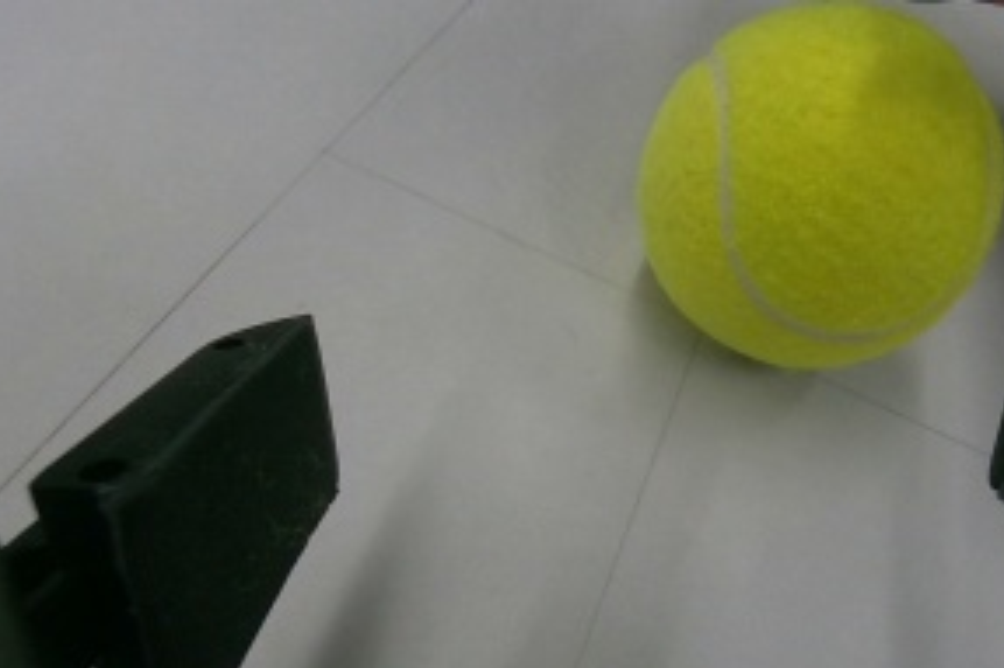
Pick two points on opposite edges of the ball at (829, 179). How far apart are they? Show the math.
True span: about 6.2 cm
Edge pixels: (666, 288), (974, 83)
Span in the image = sqrt((974 - 666)^2 + (288 - 83)^2) = 370 px
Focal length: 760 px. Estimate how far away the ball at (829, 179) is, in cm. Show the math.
Distance = focal length * true span / span in the image = 760 * 6.2 / 370 = 12.7 cm
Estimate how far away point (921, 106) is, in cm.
12.0
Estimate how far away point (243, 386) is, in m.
0.07
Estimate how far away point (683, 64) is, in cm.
22.4
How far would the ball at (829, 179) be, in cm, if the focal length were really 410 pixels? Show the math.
Distance = focal length * true span / span in the image = 410 * 6.2 / 370 = 6.9 cm
